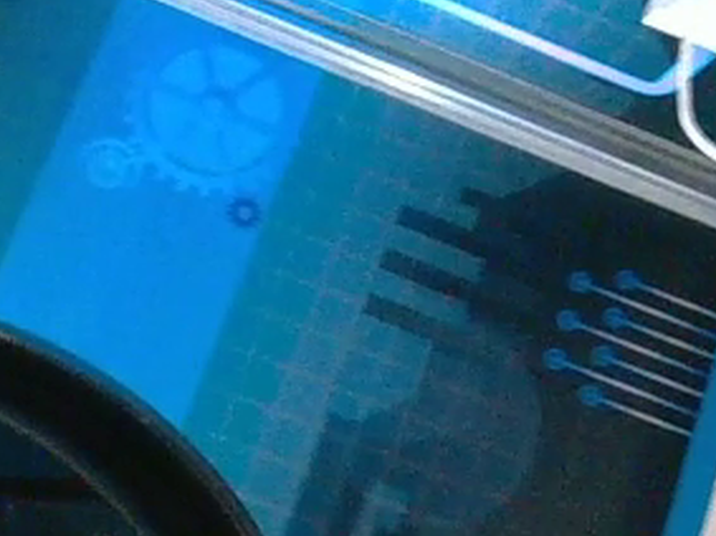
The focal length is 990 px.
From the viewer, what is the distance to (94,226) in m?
0.823

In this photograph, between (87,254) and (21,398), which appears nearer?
(21,398)

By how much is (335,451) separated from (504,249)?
0.235m

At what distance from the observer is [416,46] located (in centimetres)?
88.6

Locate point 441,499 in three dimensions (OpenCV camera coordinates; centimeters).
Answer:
(6.9, 19.3, 82.4)

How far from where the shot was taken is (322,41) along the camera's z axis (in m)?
0.878

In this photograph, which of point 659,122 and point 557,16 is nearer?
point 557,16

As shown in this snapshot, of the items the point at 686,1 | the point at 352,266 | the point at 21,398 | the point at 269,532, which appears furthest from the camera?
the point at 352,266

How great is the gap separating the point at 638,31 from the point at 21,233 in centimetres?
51.3

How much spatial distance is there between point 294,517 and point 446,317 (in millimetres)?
215

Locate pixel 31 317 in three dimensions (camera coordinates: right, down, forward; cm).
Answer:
(-26.8, 4.0, 79.3)

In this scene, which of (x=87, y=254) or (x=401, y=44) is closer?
(x=87, y=254)

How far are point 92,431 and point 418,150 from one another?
828 mm

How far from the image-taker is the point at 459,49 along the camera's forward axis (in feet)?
2.895

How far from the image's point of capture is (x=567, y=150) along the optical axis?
2.973ft

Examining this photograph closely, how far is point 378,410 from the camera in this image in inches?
32.76

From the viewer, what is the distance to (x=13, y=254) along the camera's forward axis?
2.633ft

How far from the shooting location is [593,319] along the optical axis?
0.891 metres

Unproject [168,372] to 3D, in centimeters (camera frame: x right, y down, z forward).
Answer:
(-15.7, 8.7, 80.5)

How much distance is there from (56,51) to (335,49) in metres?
0.242

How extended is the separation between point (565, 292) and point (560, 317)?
0.024 meters

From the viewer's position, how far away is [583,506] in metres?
0.847

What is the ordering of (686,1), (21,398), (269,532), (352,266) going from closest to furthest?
1. (21,398)
2. (686,1)
3. (269,532)
4. (352,266)
